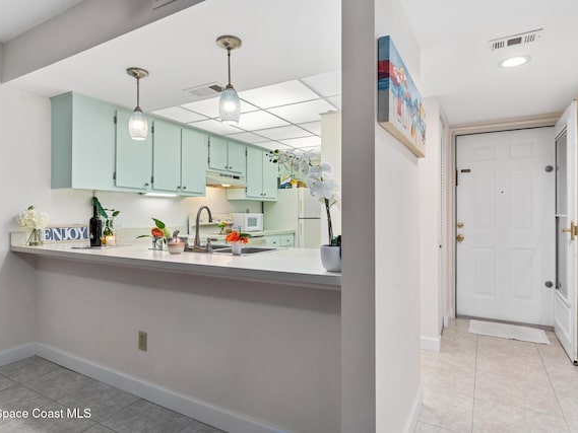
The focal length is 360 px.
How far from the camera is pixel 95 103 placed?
309cm

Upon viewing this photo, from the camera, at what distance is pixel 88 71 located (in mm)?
2535

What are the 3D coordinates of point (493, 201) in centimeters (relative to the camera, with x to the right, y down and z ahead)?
(231, -17, 416)

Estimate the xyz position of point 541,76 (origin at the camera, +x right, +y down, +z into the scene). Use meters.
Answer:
(1.92, -1.06, 2.80)

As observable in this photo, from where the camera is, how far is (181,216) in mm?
4647

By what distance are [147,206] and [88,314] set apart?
5.73ft

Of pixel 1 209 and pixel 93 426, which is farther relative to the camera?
pixel 1 209

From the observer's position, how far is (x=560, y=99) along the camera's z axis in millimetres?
3346

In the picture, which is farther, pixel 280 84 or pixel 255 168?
pixel 255 168

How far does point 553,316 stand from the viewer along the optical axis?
3884 mm

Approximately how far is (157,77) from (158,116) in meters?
1.25

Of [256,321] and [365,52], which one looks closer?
[365,52]

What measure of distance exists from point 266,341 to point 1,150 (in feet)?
8.39

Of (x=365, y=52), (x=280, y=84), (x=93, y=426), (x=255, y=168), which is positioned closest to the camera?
(x=365, y=52)

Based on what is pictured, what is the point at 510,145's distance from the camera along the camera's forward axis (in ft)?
13.3

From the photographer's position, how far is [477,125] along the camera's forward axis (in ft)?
13.5

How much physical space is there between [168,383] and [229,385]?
0.49 m

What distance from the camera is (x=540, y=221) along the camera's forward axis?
3953mm

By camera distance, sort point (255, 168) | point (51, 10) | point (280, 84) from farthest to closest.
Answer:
1. point (255, 168)
2. point (280, 84)
3. point (51, 10)

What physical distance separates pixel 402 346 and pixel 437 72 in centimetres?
199

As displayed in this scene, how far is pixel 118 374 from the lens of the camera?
243 centimetres

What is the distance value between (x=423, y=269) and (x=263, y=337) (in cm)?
194

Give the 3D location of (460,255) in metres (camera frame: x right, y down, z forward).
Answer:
(2.01, 0.45, 4.31)
